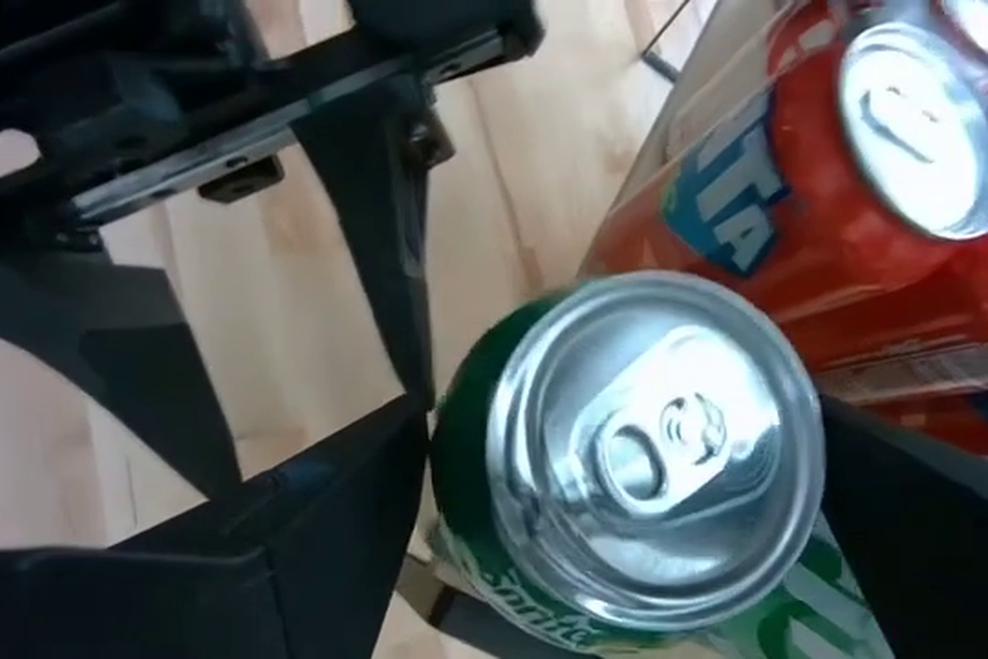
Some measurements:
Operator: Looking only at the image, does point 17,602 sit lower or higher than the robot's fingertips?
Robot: lower
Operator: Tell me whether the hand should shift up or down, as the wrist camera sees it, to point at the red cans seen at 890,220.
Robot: up
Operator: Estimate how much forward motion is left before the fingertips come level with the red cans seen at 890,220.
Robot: 35 millimetres
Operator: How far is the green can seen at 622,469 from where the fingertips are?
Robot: 23 millimetres
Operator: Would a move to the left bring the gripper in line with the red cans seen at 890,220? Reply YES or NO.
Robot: NO
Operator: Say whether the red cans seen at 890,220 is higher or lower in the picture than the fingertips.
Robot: higher
